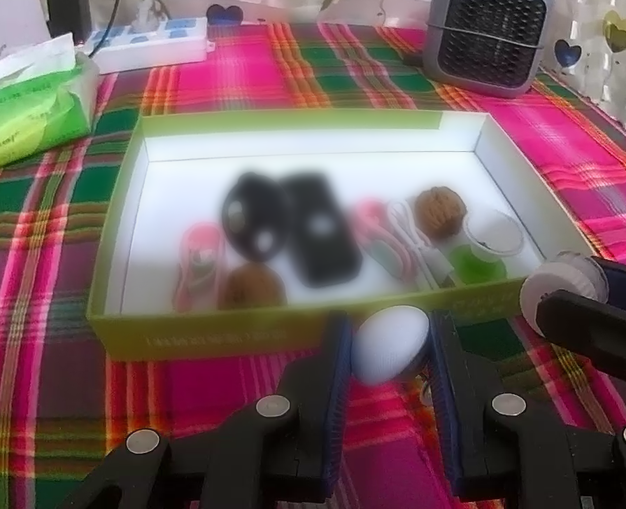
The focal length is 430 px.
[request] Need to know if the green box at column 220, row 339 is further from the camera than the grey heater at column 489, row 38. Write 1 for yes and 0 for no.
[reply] 0
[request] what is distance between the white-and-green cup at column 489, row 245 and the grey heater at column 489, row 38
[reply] 25.8 cm
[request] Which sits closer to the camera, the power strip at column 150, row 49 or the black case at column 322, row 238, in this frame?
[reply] the black case
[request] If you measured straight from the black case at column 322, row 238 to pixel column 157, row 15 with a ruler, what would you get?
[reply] 36.7 cm
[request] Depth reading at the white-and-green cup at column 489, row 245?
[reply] 19.5 cm
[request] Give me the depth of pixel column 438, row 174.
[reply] 28.2 cm
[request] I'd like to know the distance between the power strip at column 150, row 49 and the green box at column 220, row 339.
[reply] 32.9 cm
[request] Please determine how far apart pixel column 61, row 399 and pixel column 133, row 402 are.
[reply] 3.7 cm
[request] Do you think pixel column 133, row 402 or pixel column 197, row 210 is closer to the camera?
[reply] pixel column 133, row 402
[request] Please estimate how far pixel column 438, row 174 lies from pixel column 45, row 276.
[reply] 25.7 cm
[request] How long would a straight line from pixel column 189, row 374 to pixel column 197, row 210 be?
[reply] 10.2 cm
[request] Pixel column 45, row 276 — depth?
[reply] 20.7 cm
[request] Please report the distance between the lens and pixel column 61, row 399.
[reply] 16.3 cm
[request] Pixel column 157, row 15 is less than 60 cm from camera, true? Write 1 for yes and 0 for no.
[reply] 1
